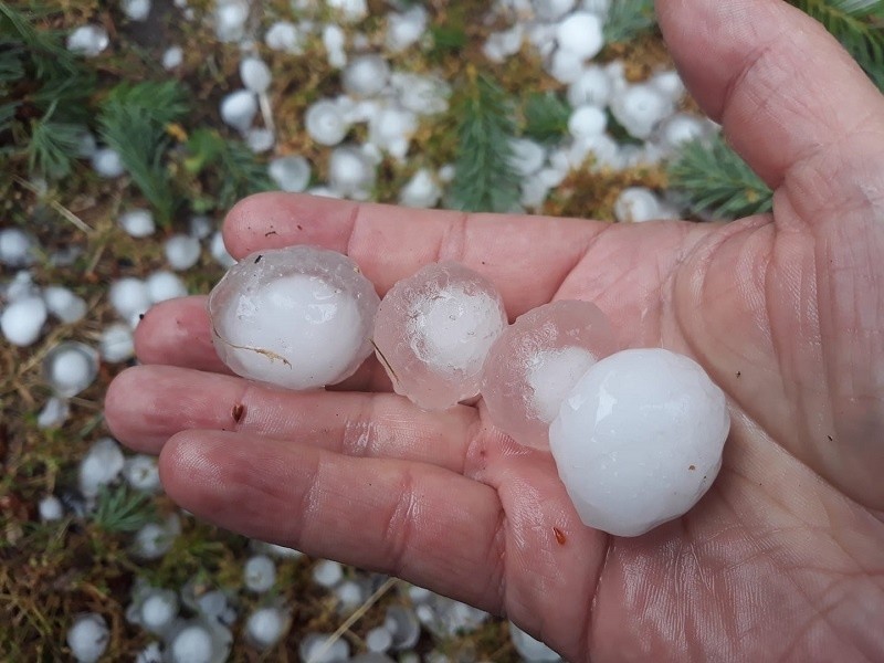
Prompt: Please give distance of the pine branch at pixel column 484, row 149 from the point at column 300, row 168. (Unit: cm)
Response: approx. 8 cm

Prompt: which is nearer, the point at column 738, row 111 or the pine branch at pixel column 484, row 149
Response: the point at column 738, row 111

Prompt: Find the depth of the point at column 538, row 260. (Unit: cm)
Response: approx. 47 cm

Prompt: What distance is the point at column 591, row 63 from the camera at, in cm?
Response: approx. 56 cm

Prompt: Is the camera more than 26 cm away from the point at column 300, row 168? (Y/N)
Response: Y

